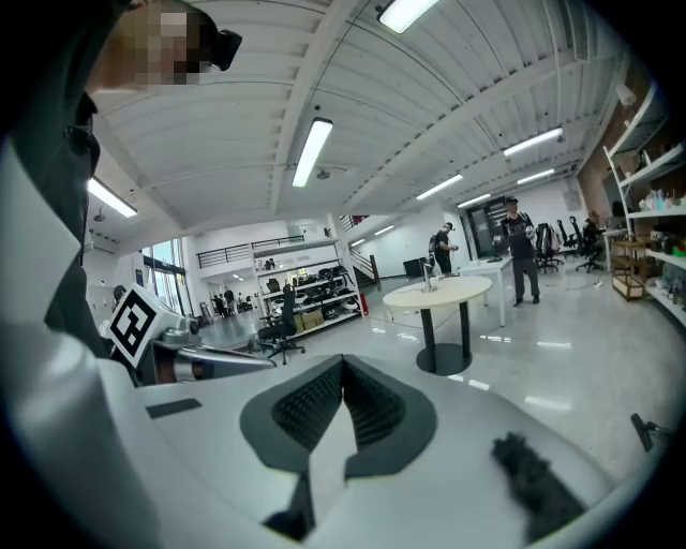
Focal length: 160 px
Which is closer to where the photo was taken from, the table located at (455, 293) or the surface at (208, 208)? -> the table located at (455, 293)
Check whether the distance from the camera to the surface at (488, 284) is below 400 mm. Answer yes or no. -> no
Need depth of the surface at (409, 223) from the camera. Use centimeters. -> about 568.8 cm
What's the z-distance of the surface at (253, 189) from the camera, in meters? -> about 2.502 m
